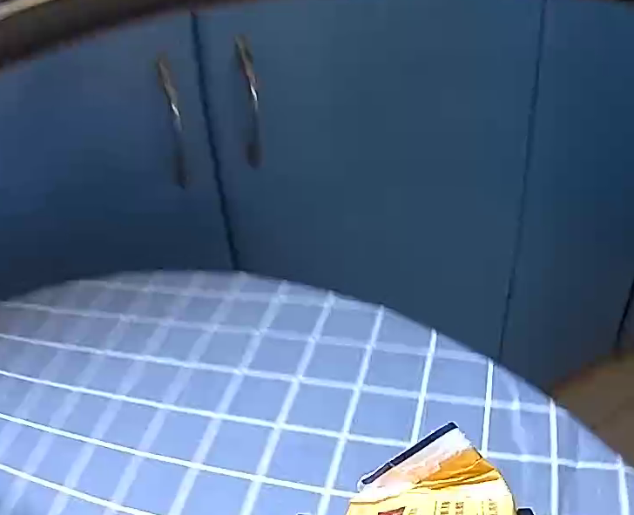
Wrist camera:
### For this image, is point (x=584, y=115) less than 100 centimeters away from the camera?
Yes

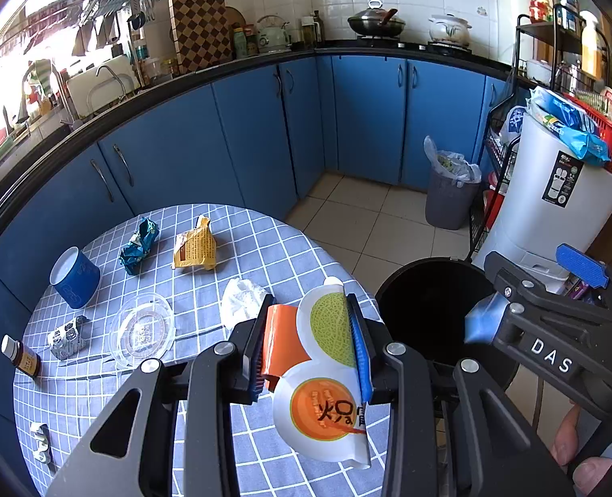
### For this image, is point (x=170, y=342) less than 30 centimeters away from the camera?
Yes

